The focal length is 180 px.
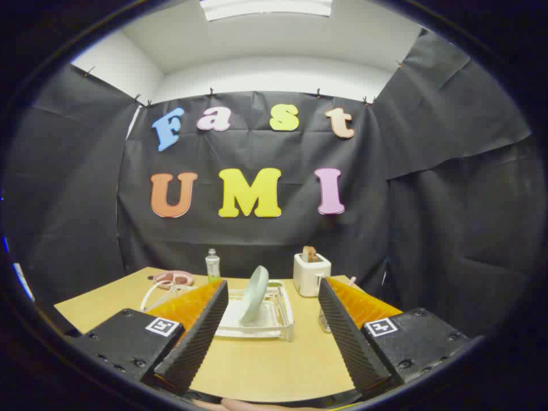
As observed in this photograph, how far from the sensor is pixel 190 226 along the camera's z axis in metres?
0.968

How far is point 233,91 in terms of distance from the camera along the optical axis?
1.093m

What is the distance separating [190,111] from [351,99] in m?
1.196

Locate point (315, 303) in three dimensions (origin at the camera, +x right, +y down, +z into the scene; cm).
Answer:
(15.8, 42.8, 59.0)

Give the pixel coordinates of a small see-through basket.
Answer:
(325, 321)

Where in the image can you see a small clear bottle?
(212,264)

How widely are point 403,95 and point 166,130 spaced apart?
151.4 centimetres

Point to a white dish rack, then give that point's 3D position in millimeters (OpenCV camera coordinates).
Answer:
[272,319], at (-8, 416, 479)

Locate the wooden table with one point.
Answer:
[260,359]

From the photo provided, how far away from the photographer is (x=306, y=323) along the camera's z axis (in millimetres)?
446

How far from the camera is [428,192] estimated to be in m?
0.610

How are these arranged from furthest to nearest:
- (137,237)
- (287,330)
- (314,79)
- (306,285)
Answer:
(314,79) → (137,237) → (306,285) → (287,330)

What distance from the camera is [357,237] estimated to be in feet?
3.287

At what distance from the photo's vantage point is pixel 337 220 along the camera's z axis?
3.329ft

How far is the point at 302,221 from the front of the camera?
1001 mm

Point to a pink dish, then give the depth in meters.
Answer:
(173,278), 0.740 meters

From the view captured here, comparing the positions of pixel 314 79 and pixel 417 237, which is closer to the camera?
pixel 417 237

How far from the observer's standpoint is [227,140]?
1032 mm

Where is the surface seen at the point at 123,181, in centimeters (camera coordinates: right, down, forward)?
(-102.8, -19.9, 92.5)

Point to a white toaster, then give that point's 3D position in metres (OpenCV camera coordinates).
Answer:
(310,273), at (0.138, 0.294, 0.640)

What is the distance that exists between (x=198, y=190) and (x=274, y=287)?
2.369 ft

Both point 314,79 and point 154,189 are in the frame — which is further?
point 314,79

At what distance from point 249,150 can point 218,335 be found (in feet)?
3.376
